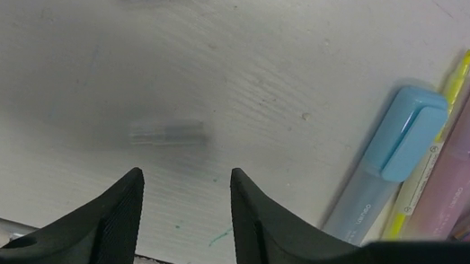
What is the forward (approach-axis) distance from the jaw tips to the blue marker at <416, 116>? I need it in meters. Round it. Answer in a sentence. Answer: Counting only the direction the gripper points, the blue marker at <416, 116> is ahead of the jaw tips by 0.03m.
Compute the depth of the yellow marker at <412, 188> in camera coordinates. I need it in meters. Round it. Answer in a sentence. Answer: From the viewpoint of this photo, the yellow marker at <412, 188> is 0.19m away.
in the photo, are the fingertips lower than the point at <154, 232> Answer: No.
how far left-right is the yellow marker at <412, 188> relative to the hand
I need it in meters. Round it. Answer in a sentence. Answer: The TCP must translate sideways to align with the yellow marker at <412, 188>, by 0.12m right.
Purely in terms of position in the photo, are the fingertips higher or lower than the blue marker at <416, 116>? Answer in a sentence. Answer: In the photo, the fingertips appear lower than the blue marker at <416, 116>.
